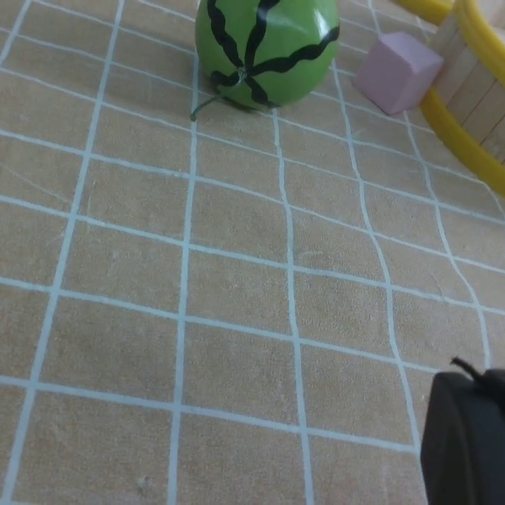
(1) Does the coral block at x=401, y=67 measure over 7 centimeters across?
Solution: no
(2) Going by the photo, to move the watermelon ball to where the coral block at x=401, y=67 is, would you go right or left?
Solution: right
